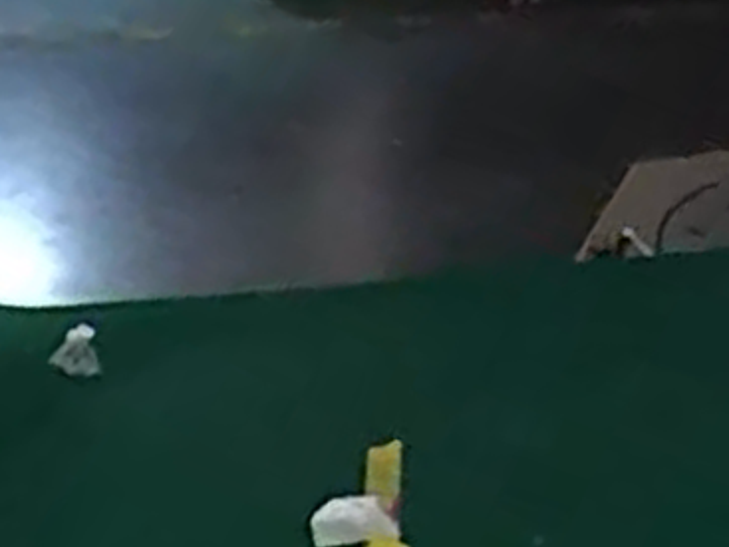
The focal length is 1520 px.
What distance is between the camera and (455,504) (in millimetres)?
436

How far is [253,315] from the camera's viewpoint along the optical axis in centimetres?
50.7

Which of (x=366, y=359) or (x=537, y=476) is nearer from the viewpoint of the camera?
(x=537, y=476)

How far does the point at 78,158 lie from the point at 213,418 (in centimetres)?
194.6

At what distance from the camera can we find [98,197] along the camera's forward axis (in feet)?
7.673

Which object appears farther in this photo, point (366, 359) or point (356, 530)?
point (366, 359)

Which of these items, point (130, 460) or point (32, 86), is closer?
point (130, 460)

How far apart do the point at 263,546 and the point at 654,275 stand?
0.190m

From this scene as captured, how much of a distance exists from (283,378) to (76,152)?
1948 millimetres

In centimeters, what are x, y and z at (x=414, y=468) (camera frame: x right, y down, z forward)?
(1.5, 5.8, 45.4)

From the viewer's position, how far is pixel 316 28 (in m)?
2.512

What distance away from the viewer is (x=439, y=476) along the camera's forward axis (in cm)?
44.6

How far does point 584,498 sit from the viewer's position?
43.2 cm

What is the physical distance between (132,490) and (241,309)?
8.2 cm

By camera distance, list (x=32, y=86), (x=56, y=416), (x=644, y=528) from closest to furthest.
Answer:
(x=644, y=528)
(x=56, y=416)
(x=32, y=86)

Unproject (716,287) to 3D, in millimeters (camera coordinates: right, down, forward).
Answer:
(127, 5, 542)

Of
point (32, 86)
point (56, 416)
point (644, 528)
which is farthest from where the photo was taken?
point (32, 86)

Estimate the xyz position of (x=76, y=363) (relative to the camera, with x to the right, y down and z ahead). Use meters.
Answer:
(-0.091, 0.028, 0.496)

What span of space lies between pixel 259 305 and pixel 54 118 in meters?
1.974

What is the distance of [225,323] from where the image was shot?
50.6 centimetres

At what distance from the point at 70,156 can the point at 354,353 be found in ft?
6.369

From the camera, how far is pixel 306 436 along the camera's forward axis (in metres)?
0.467

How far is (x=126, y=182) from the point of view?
237.8 centimetres
